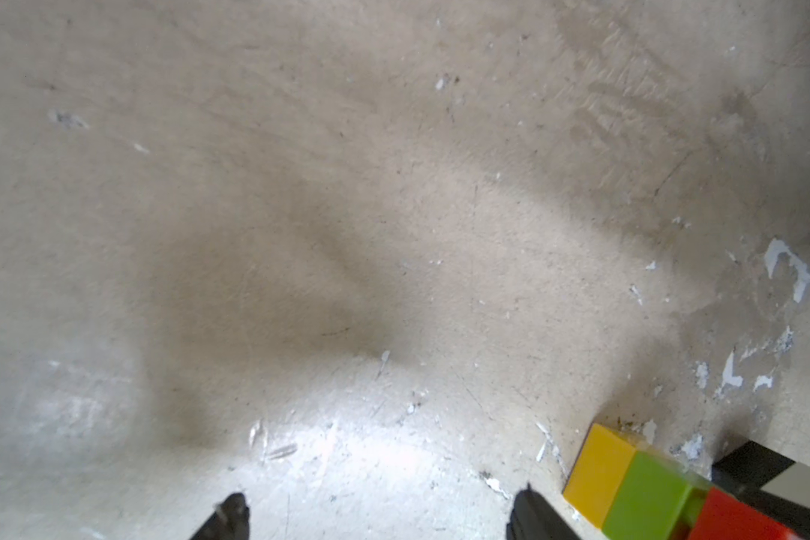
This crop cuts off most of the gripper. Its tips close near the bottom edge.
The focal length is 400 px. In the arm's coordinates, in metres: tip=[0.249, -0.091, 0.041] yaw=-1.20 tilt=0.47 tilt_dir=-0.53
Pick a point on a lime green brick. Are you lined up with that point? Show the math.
Lime green brick: pixel (659, 498)
Where the gripper would land: (350, 442)
Gap right in the picture ≈ 0.097 m
Gap up in the picture ≈ -0.023 m
Picture right, in the arm's axes = (cos(yaw), sin(yaw)) = (cos(-1.20), sin(-1.20)) = (0.362, -0.932)
Picture up, in the arm's axes = (-sin(yaw), cos(yaw)) = (0.932, 0.362)
Move = gap right · picture right + gap up · picture up = 0.097 · (0.362, -0.932) + (-0.023) · (0.932, 0.362) = (0.014, -0.099) m
New position = tip + move = (0.249, -0.091) + (0.014, -0.099) = (0.263, -0.190) m
Distance to move = √(0.014² + (-0.099)²) = 0.100 m
Lined up (within 0.02 m)? 0.100 ≥ 0.02, so no
